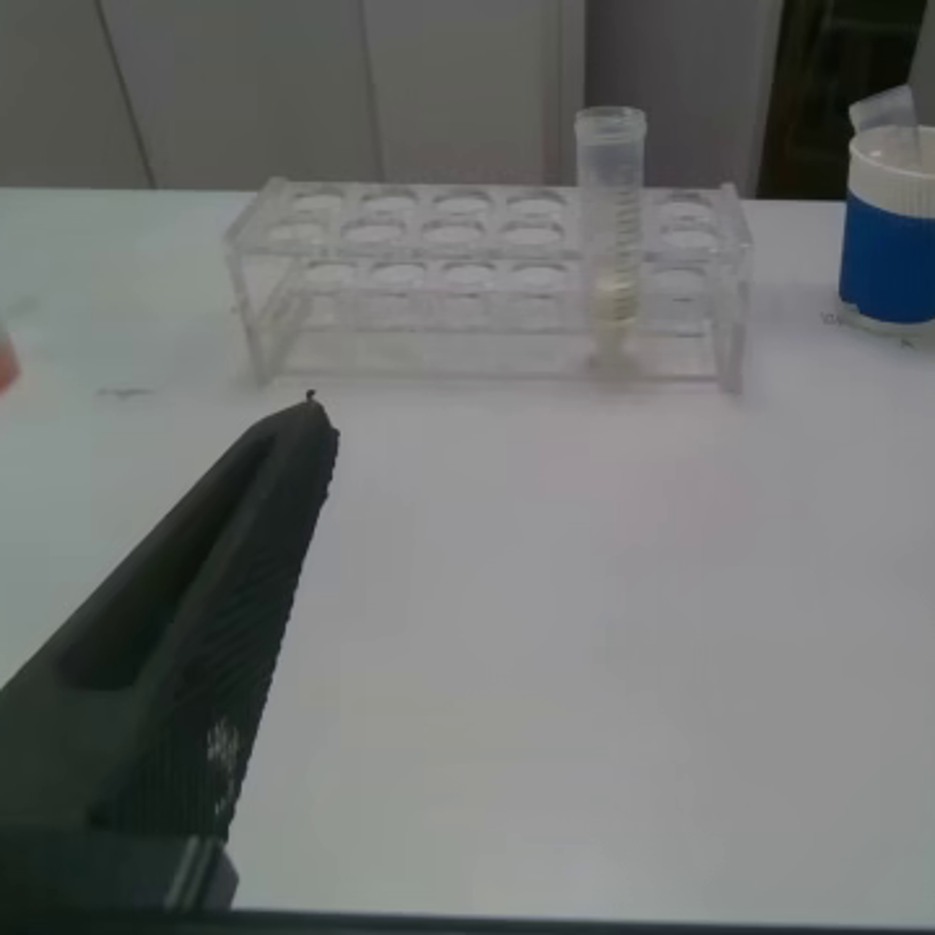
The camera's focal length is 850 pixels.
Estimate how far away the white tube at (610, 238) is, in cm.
39.1
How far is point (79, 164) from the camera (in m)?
1.338
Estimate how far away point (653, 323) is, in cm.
42.4
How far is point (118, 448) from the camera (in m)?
0.376
